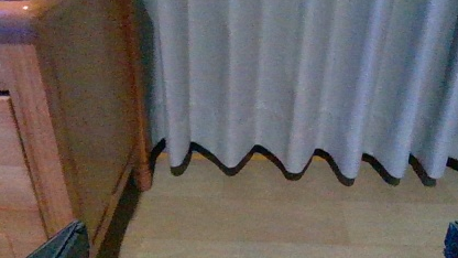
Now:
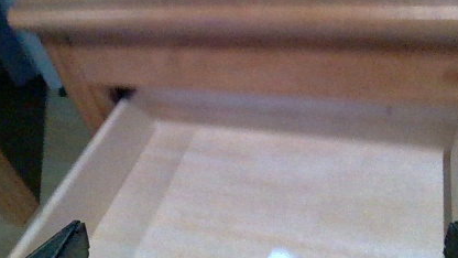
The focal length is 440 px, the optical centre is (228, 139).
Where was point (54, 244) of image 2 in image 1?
on the gripper
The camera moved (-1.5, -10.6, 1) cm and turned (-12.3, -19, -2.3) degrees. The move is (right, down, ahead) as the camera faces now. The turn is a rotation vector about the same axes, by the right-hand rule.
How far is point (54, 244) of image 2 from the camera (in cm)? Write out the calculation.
In image 1: it moves with the camera, so can't triangulate
Depth: about 9.0 cm
